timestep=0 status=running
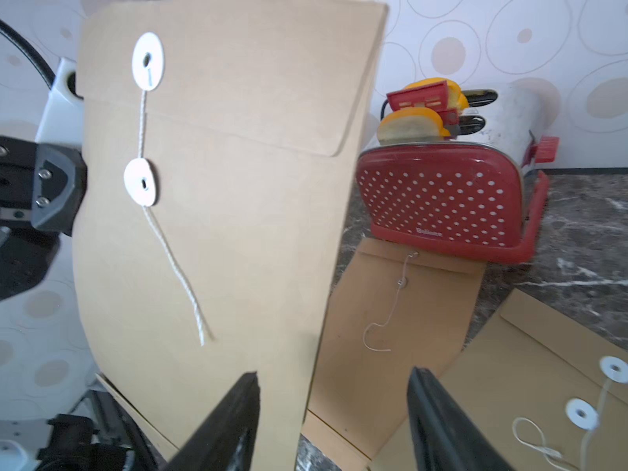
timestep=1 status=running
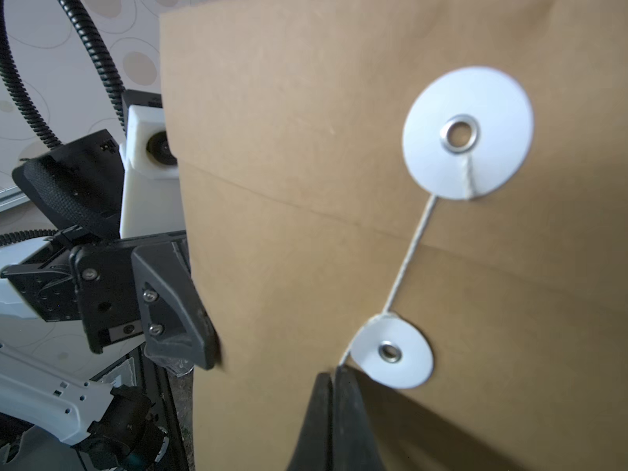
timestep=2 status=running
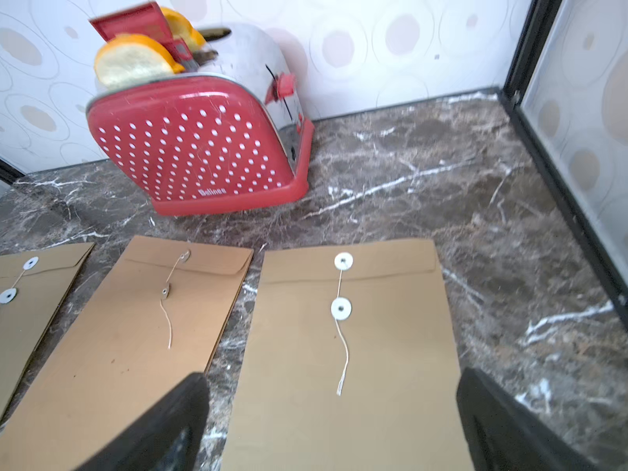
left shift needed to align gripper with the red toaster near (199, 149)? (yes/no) Yes
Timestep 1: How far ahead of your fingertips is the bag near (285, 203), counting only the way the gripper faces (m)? 0.011m
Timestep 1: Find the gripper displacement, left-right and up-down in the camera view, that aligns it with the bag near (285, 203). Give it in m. Left 0.015m, then up 0.060m
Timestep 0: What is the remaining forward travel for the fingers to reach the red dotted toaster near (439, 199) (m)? 0.294m
